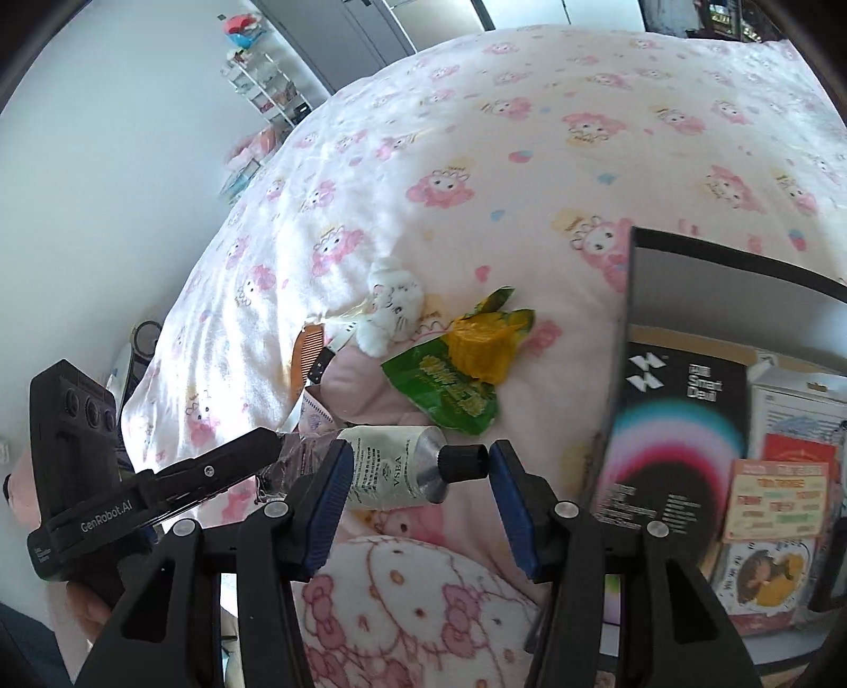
Determine the physical width of the white plush toy. A rough figure will do. Reply in plain English.
About 5 centimetres, judging by the image.
How long is the white plush toy? A rough figure will do. Reply in plain English.
It comes to about 9 centimetres.
In this picture, how far from the camera is the bottle? A rough figure will do. Reply in plain English.
Close to 12 centimetres.
Which is closer: the pink cartoon blanket seen at (489, 161), the white plush toy? Reply in plain English.
The white plush toy is closer to the camera.
